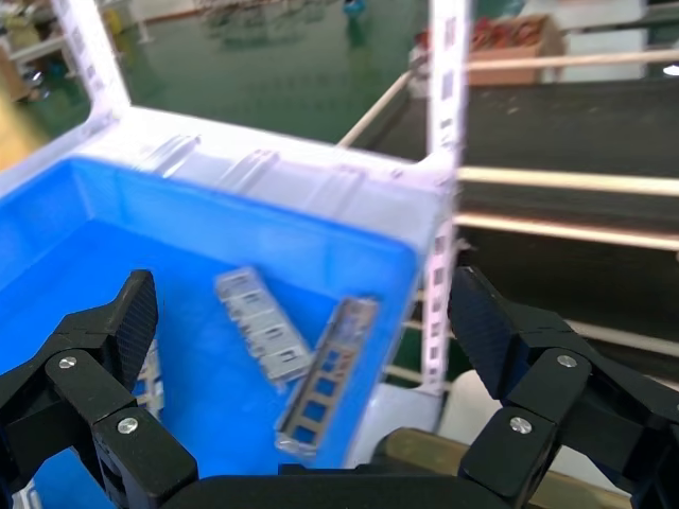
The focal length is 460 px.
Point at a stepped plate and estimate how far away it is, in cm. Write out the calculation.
Location: (261, 322)
Edge pixels: (243, 336), (281, 310)
Apparent size = √((281 − 243)² + (336 − 310)²) = 46 px
True size ≈ 3.8 cm
Distance = focal length × true size / apparent size = 460 × 3.8 / 46 = 38.0 cm
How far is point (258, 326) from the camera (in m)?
0.36
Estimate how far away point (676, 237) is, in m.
0.90
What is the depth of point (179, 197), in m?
0.42
